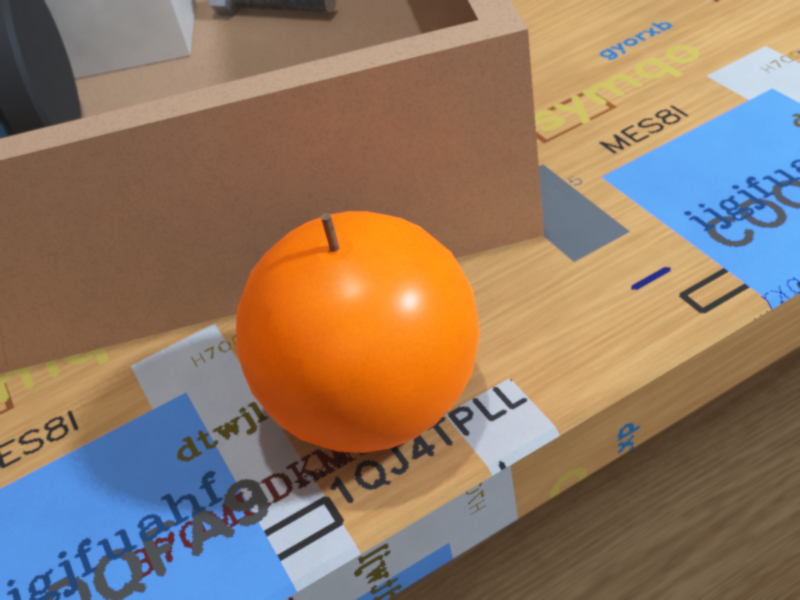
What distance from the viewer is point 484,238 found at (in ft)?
1.026

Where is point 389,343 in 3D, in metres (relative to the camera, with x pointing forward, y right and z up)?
(0.227, -0.002, -0.010)

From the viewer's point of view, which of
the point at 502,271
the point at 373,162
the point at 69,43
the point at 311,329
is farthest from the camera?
the point at 69,43

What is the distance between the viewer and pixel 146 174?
0.895ft

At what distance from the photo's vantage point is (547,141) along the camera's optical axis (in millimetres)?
352

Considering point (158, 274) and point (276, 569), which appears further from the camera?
point (158, 274)

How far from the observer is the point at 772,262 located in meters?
0.292

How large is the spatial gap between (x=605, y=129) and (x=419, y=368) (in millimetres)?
159

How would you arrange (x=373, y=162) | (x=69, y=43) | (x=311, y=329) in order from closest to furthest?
(x=311, y=329), (x=373, y=162), (x=69, y=43)

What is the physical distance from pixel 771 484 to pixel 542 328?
76.1cm

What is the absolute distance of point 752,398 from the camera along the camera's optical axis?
1.032 m

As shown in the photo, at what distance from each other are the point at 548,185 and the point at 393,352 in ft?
0.425

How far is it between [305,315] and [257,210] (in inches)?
2.72

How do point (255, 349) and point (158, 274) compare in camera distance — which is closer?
point (255, 349)

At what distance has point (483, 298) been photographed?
11.84 inches

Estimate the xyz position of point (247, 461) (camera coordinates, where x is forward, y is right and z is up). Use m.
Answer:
(0.271, -0.042, -0.045)

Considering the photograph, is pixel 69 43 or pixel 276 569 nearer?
pixel 276 569

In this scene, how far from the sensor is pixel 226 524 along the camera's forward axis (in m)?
0.257

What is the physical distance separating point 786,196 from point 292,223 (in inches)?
6.19

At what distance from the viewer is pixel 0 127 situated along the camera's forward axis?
34.9cm

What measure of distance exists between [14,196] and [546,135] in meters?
0.184

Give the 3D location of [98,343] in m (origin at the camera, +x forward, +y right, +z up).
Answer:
(0.311, -0.096, -0.014)

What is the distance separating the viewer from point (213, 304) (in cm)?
31.0
